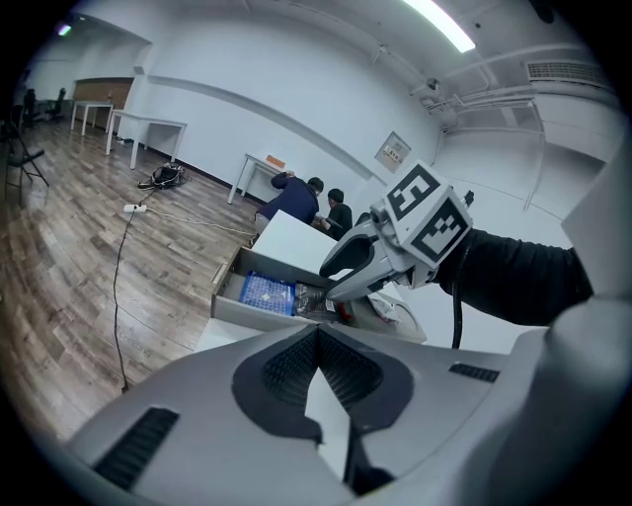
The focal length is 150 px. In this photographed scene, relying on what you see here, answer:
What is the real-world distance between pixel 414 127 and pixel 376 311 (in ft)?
10.123

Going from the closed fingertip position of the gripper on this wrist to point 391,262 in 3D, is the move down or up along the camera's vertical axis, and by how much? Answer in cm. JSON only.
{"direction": "up", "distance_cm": 4.2}

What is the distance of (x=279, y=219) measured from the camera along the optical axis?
52.6 centimetres

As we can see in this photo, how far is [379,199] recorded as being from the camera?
8.131 feet

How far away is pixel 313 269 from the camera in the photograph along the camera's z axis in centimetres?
40.0

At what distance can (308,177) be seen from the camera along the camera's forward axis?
2.317 metres

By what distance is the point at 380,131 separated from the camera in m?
1.879

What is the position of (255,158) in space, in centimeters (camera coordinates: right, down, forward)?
(-78.4, -119.5, 164.6)

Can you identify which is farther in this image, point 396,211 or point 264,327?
point 264,327

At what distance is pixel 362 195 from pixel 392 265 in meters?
2.621

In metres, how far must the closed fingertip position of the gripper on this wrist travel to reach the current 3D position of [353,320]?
0.140

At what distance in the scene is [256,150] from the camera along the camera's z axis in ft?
6.716

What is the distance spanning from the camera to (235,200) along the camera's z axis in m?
2.137

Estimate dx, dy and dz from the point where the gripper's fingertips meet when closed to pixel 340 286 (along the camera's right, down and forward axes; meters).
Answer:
(0.023, -0.008, 0.082)

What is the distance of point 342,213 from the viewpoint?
1.781 meters

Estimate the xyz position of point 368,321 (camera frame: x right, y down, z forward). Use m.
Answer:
(0.088, 0.118, 0.231)

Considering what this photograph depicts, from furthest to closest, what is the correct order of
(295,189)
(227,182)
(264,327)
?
(227,182)
(295,189)
(264,327)

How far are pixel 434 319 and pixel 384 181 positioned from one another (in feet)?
7.231

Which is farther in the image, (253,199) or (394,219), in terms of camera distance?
(253,199)

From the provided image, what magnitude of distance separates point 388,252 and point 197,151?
10.946 ft

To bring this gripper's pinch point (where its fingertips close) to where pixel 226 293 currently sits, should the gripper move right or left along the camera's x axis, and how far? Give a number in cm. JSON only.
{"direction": "left", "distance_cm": 14.6}

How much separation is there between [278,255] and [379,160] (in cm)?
258.5

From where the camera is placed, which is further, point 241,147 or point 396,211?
point 241,147

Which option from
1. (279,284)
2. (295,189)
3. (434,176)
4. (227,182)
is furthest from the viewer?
(227,182)

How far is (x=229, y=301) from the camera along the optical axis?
0.499 feet

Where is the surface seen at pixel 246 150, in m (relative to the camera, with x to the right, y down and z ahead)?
(-1.148, -1.658, 2.032)

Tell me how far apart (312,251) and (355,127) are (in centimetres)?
243.1
